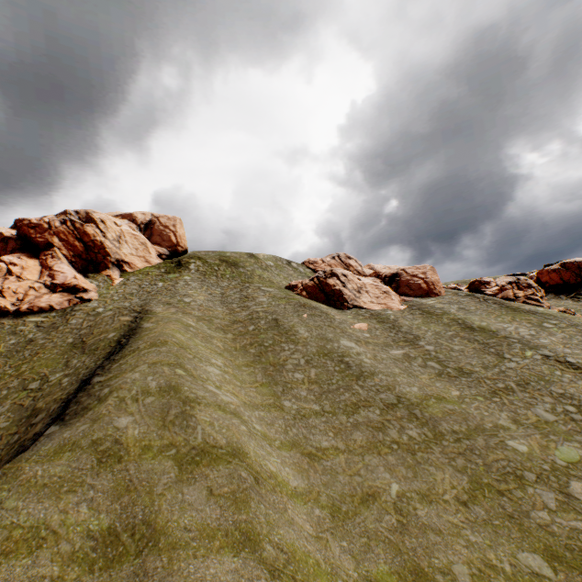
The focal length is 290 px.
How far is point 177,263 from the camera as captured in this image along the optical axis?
52.1 metres

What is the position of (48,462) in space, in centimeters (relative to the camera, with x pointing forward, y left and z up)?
(1177, 975, -689)

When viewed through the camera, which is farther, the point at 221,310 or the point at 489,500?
the point at 221,310

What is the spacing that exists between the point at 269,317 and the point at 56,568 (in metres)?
27.6

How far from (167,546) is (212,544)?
1457 millimetres

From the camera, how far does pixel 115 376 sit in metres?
18.6

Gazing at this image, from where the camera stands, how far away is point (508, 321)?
34.4m

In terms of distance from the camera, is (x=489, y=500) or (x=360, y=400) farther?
(x=360, y=400)

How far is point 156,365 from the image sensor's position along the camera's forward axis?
737 inches

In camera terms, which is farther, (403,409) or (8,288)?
(8,288)

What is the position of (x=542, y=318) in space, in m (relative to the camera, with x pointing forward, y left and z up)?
(34.62, -29.58, -3.22)

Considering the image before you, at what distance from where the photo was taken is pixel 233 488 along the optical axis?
39.8 feet

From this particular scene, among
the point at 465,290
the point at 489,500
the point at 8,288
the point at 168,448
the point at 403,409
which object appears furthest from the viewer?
the point at 465,290

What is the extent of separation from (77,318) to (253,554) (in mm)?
34047

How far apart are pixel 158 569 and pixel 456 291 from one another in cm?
5005

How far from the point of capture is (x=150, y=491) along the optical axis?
11.3 m

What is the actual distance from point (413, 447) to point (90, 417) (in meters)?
18.0

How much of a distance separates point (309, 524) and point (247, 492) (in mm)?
3098

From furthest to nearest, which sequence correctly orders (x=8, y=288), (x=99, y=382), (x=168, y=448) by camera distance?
1. (x=8, y=288)
2. (x=99, y=382)
3. (x=168, y=448)

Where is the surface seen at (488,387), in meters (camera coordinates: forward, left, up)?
(23.74, -16.00, -7.86)

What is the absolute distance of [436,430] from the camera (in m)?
19.0

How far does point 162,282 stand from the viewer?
44.9 m

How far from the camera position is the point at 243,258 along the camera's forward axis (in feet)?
197
